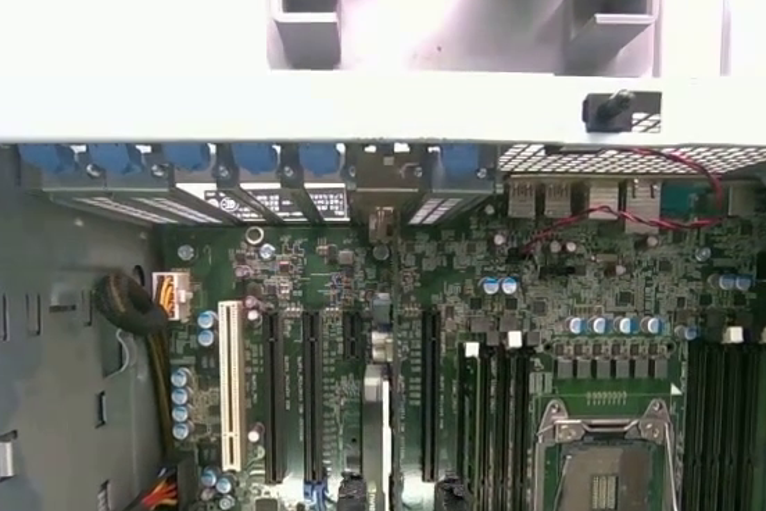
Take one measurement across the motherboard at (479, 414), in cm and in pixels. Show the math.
Real size ≈ 26.8 cm
Endpoints: (192, 450), (690, 389)
Apparent size = √((690 - 192)² + (450 - 389)²) = 502 px
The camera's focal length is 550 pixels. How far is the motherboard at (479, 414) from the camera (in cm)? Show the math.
Depth = focal length · real size / apparent size = 550 · 26.8 / 502 = 29.4 cm
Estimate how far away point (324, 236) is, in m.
0.28
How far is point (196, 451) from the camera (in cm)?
28.5
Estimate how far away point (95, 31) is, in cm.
28.7
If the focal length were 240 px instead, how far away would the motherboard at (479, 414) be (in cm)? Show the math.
Depth = focal length · real size / apparent size = 240 · 26.8 / 502 = 12.8 cm
